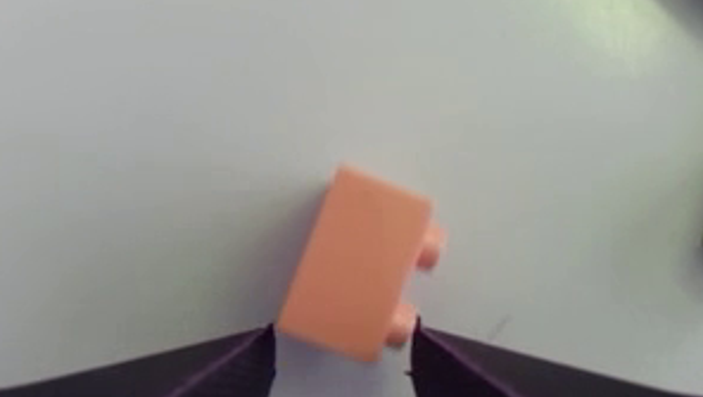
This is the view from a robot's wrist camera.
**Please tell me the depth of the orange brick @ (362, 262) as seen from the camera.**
Depth: 0.094 m.

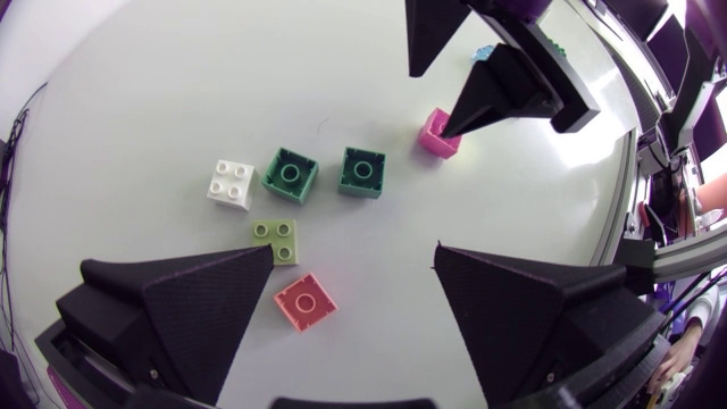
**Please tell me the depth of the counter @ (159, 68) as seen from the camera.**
Depth: 0.230 m.

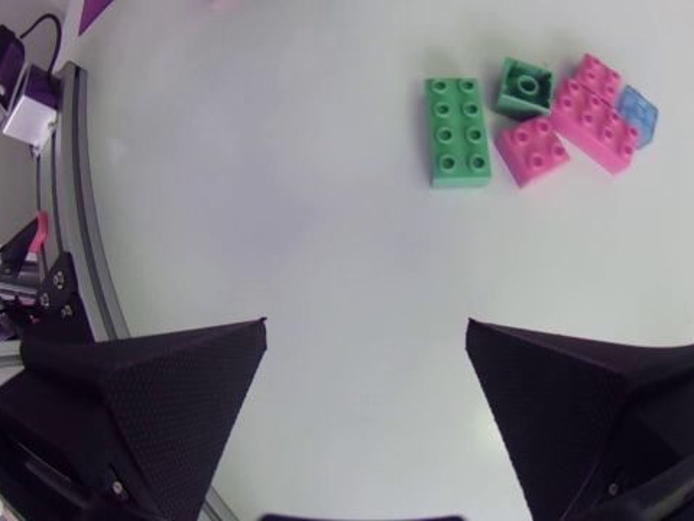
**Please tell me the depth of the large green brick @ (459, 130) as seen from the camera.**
Depth: 0.158 m.

